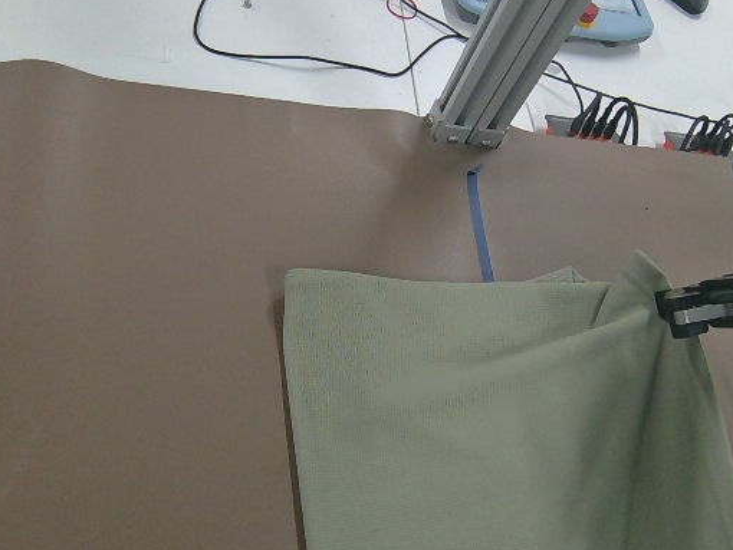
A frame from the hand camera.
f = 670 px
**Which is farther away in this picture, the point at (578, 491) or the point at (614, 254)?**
Looks like the point at (614, 254).

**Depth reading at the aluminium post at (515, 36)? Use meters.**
Close to 0.51 m.

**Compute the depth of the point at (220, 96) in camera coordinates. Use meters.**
Maybe 0.57 m.

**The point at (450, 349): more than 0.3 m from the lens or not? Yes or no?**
yes

